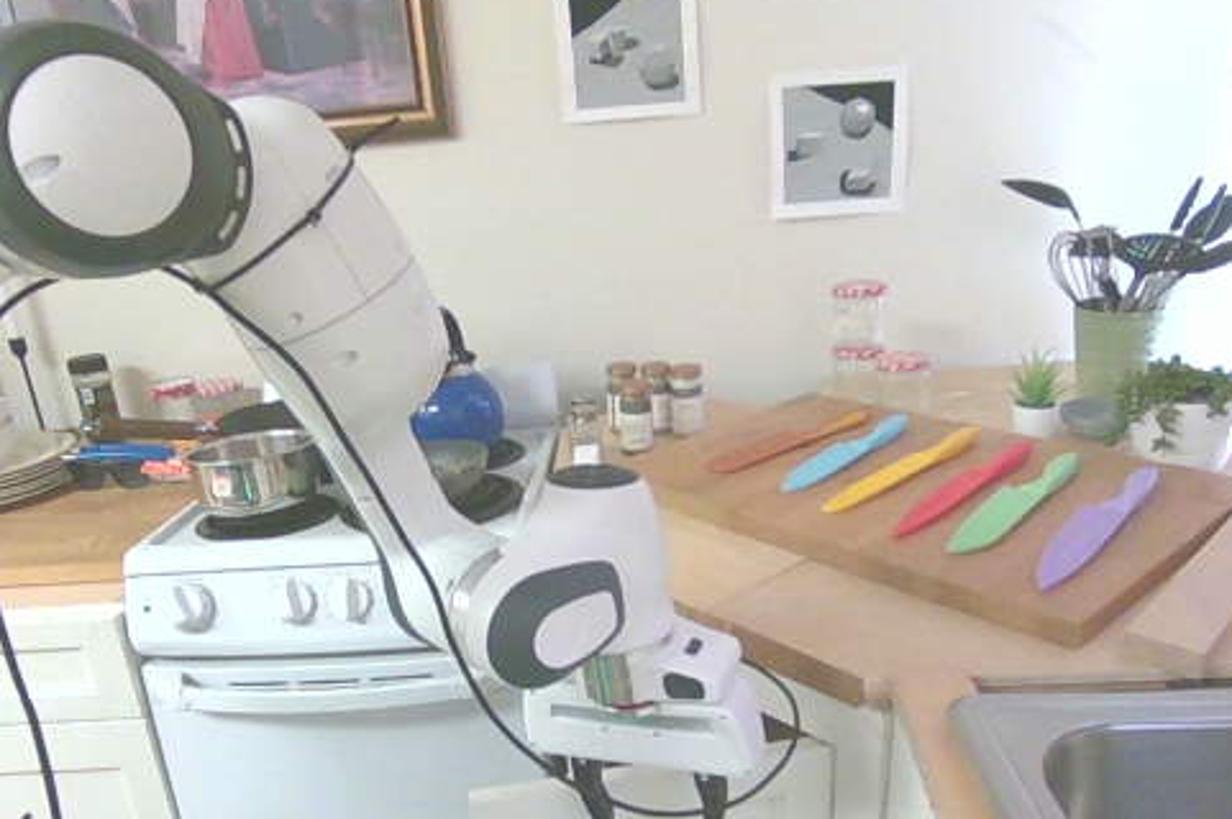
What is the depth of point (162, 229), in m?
0.422
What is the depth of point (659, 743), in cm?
80.4
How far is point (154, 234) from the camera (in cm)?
42.1
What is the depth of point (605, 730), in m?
0.822
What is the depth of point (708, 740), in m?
0.782
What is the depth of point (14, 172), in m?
0.387
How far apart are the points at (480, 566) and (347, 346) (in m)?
0.207
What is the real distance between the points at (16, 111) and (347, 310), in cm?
18.0
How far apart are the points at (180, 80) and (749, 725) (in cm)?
56.2
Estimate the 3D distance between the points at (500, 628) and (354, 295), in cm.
24.0
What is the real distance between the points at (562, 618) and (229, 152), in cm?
35.2
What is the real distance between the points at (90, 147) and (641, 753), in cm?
59.0
